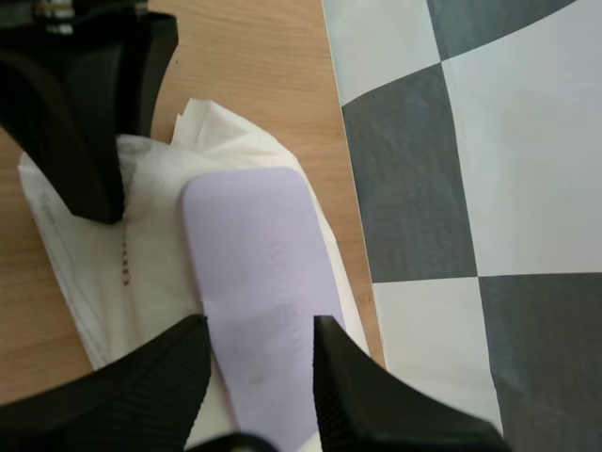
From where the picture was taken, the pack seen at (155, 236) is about 5.2 inches away.
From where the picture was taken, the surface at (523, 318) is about 9.0 inches away.
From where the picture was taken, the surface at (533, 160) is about 8.7 inches away.
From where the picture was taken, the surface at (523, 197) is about 8.9 inches away.
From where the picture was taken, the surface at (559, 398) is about 8.3 inches away.
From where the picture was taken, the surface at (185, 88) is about 8.3 inches away.
